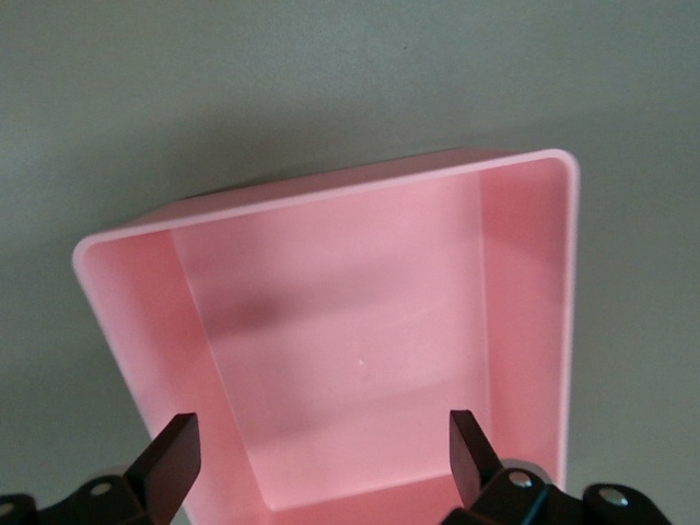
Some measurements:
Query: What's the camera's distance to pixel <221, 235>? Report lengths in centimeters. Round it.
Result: 29 cm, roughly.
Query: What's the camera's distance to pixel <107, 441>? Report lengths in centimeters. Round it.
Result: 33 cm, roughly.
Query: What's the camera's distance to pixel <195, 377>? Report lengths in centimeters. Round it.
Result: 29 cm, roughly.
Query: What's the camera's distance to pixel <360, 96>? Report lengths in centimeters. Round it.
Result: 26 cm, roughly.
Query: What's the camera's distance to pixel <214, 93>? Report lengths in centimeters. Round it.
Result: 25 cm, roughly.
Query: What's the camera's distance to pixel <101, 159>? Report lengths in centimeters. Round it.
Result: 26 cm, roughly.
